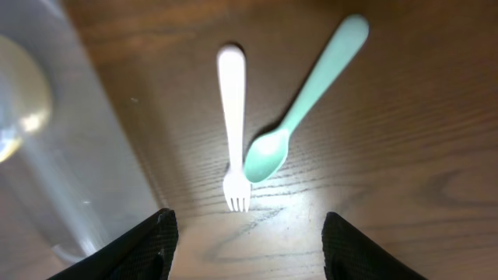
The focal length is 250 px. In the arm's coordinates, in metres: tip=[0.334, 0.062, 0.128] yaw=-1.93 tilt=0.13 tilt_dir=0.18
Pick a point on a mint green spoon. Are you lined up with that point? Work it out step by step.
Mint green spoon: pixel (268, 150)
Spot straight below the gripper: (257, 128)
Error right in the image ≈ 0.010 m
Error up in the image ≈ -0.019 m
Image right, in the arm's axes = (cos(yaw), sin(yaw)) = (cos(-1.93), sin(-1.93)) = (-0.352, -0.936)
Image up, in the arm's axes = (-sin(yaw), cos(yaw)) = (0.936, -0.352)
Move = error right × image right + error up × image up = 0.010 × (-0.352, -0.936) + (-0.019) × (0.936, -0.352) = (-0.021, -0.003) m
Goal = tip + move = (0.334, 0.062) + (-0.021, -0.003) = (0.313, 0.059) m
Distance to move = √((-0.021)² + (-0.003)²) = 0.021 m
Lined up (within 0.02 m)? 0.021 ≥ 0.02, so no
